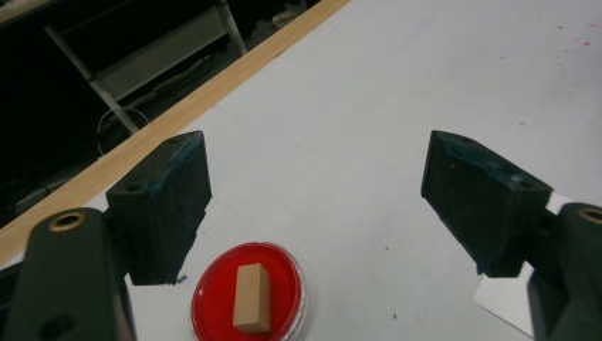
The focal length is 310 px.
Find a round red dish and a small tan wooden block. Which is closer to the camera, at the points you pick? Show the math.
Round red dish: pixel (212, 307), depth ≈ 20.6 cm
Small tan wooden block: pixel (252, 301), depth ≈ 17.7 cm
Depths: 17.7 < 20.6
Closer: small tan wooden block
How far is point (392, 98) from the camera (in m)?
0.32
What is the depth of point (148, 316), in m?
0.23
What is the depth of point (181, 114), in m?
0.42
